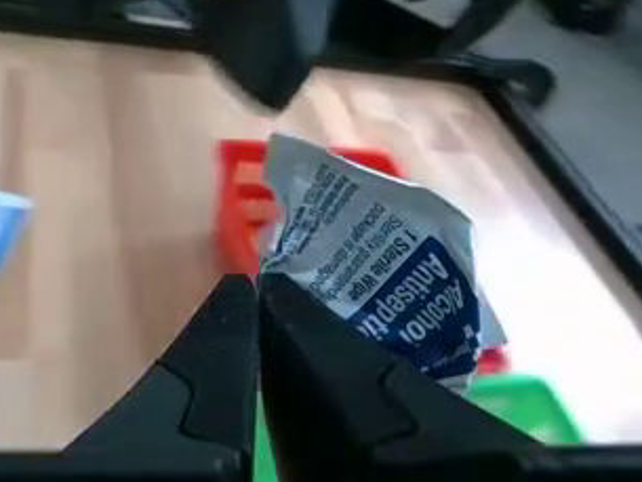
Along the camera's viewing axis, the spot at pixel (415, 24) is 7.5 inches out.
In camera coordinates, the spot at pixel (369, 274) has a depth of 4.4 inches.
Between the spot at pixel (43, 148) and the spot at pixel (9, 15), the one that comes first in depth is the spot at pixel (43, 148).
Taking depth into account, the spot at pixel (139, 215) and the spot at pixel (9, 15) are 8.0 inches apart.
